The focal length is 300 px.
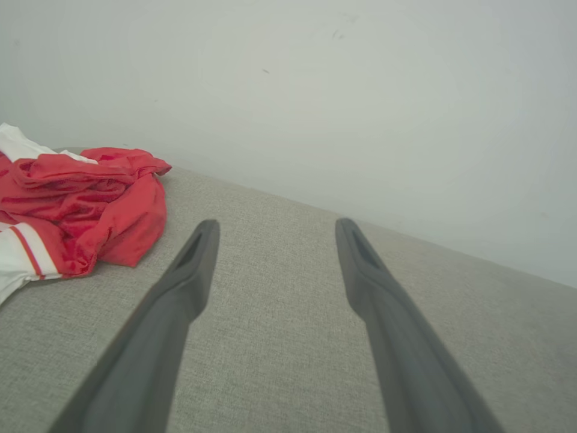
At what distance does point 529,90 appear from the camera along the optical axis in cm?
51.0

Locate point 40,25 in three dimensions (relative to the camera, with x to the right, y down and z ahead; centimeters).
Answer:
(-48.8, -37.5, 53.9)

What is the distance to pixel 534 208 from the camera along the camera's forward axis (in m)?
0.62

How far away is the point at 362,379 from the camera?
241 millimetres

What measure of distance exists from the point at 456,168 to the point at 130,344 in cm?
66.0

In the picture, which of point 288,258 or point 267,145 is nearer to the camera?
point 288,258

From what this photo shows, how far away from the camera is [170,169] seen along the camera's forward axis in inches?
16.55

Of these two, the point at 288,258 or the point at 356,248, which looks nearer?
the point at 356,248

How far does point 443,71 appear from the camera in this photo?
51.1cm

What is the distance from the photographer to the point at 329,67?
52.6 cm

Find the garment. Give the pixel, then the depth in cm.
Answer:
(67, 205), 25.5 cm

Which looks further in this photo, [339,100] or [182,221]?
[339,100]

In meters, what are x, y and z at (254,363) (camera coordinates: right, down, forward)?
(-0.026, 0.113, 0.228)

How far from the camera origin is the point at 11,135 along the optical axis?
1.078 ft

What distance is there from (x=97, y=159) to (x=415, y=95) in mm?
527

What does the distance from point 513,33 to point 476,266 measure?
1.300 ft

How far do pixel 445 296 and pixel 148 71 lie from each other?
2.086ft

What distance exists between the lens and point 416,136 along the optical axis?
22.43 inches
